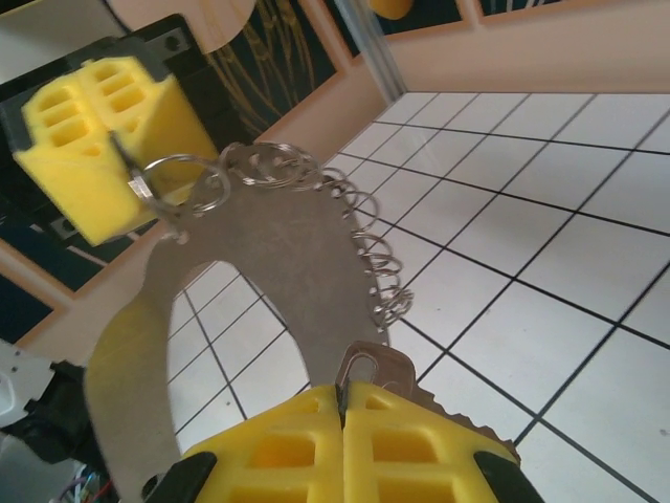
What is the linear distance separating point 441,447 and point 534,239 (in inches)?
16.26

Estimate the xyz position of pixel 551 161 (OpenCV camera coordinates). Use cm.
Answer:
(26.1, -11.3, 49.5)

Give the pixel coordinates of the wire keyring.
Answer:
(176,157)

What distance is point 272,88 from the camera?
792 mm

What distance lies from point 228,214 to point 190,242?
0.050ft

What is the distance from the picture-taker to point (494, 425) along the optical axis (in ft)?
1.061

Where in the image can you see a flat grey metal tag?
[263, 272]

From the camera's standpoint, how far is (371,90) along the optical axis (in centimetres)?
89.1

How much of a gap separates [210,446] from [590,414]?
1.044 feet

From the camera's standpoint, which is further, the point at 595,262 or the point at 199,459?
the point at 595,262

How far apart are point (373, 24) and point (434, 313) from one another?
0.647 meters

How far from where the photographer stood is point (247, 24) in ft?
2.413

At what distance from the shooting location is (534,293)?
385 millimetres

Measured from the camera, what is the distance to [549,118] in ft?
1.822

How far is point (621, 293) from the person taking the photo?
0.343 meters

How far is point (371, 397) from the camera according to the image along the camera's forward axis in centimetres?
8.2

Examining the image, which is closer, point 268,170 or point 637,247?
point 268,170

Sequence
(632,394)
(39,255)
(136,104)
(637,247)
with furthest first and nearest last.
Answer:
1. (39,255)
2. (637,247)
3. (632,394)
4. (136,104)

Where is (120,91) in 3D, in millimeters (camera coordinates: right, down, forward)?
(-68, -52, 130)
